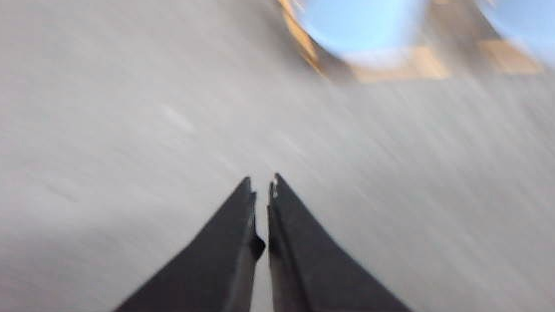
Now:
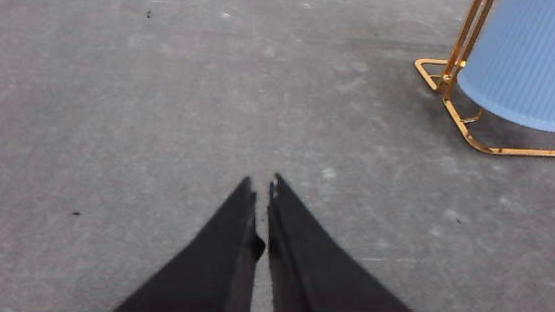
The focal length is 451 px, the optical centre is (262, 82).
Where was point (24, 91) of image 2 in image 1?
out of view
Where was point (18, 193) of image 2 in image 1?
out of view
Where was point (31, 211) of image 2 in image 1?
out of view
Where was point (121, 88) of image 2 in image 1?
out of view
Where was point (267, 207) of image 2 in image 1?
on the gripper
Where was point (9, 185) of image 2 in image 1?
out of view
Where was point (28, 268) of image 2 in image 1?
out of view
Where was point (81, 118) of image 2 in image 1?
out of view
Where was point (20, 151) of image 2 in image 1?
out of view
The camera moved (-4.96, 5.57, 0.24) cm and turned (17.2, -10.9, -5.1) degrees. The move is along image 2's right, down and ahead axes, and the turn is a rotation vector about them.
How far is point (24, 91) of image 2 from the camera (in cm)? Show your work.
Same point in image 1: out of view, so can't triangulate
Depth by eye ~ 32.9 cm
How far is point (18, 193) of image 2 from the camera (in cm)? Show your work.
Same point in image 1: out of view, so can't triangulate
Depth by eye ~ 25.3 cm
